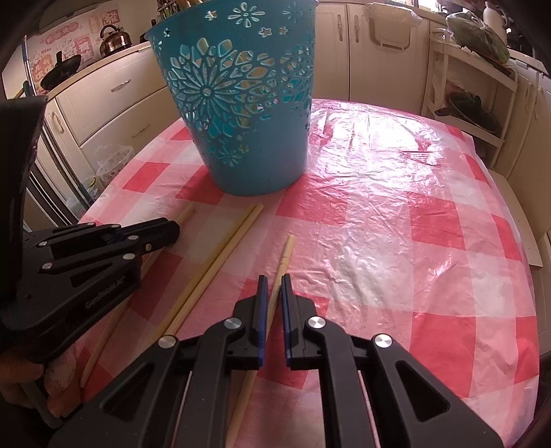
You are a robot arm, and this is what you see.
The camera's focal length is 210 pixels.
how far is it the spot at (148, 190) to the spot at (354, 197)
(Unit: cm)
Answer:
Estimated: 22.3 cm.
In this image, is the spot at (193, 222) over 30 cm away from the camera?
Answer:
No
what's the real distance the spot at (201, 207) to the spot at (193, 179)
(Unit: cm)
Answer:
Looks like 5.1 cm.
what is distance between the spot at (423, 246) and the spot at (397, 173)
(Unit: cm)
Answer:
About 8.7 cm apart.
Find the distance between the spot at (193, 179) and the camera. (Unit: cm)
Answer:
The spot at (193, 179) sits about 21.4 cm away.
Can you see whether the spot at (423, 246) or the spot at (201, 207) is farther from the camera?
Answer:
I think the spot at (201, 207).
